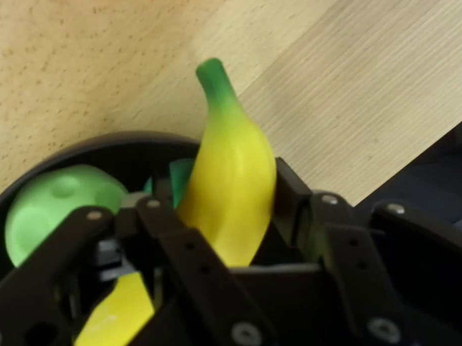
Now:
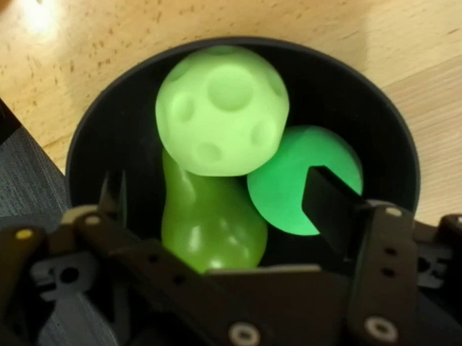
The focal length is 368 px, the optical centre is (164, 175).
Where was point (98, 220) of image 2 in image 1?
on the gripper
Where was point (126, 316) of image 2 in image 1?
on the gripper
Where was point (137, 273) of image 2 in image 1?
on the gripper
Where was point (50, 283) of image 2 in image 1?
on the gripper
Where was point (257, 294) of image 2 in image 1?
on the gripper
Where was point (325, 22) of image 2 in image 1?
[113, 114]
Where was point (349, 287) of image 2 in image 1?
on the gripper
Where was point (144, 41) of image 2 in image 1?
out of view
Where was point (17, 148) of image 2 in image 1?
out of view
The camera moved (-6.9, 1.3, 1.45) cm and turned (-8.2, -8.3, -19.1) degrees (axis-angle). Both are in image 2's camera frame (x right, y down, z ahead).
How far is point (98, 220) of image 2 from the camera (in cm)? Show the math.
In image 1: it moves with the camera, so can't triangulate
Depth ≈ 11.4 cm
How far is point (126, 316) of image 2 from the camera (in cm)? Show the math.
In image 1: it moves with the camera, so can't triangulate
Depth ≈ 9.7 cm
